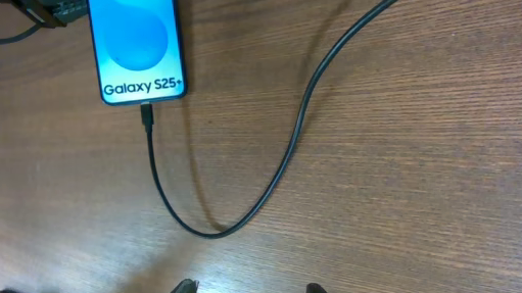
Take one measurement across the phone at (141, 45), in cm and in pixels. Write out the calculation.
Real span ~ 7.1 cm
Opposite edges: (95, 51), (181, 41)
Apparent span = sqrt((181 - 95)**2 + (51 - 41)**2) = 87 px
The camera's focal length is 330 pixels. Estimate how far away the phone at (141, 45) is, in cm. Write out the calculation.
Distance = focal length * real span / apparent span = 330 * 7.1 / 87 = 26.9 cm
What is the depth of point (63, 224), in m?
0.422
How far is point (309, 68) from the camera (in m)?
0.244
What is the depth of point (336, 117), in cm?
23.4
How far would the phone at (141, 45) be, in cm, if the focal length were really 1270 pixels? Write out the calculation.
Distance = focal length * real span / apparent span = 1270 * 7.1 / 87 = 103.6 cm
